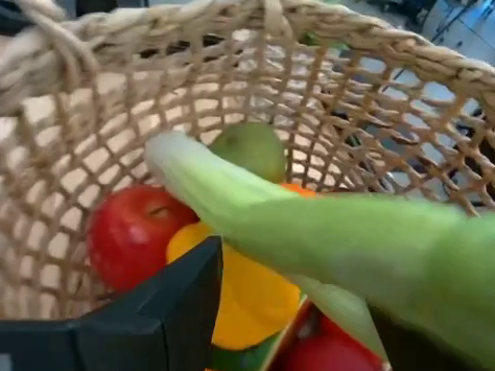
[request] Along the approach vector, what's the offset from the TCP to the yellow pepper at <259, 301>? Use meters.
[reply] 0.062 m.
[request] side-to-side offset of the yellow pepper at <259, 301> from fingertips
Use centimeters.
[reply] Left 1.3 cm.
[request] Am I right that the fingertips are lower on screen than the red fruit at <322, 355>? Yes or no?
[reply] No.
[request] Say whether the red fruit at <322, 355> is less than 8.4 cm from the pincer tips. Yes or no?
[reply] No.
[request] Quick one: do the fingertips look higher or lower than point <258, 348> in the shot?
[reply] Higher.
